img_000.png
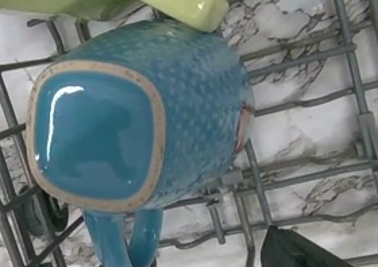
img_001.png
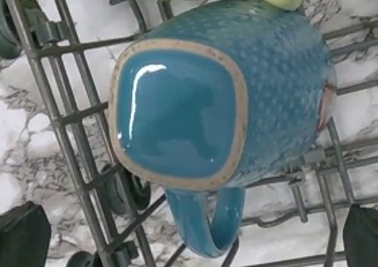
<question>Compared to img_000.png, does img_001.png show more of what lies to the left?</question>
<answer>Yes.</answer>
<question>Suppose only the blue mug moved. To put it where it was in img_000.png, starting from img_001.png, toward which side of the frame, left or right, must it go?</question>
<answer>Left.</answer>
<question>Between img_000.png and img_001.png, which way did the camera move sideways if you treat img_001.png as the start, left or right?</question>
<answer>Right.</answer>
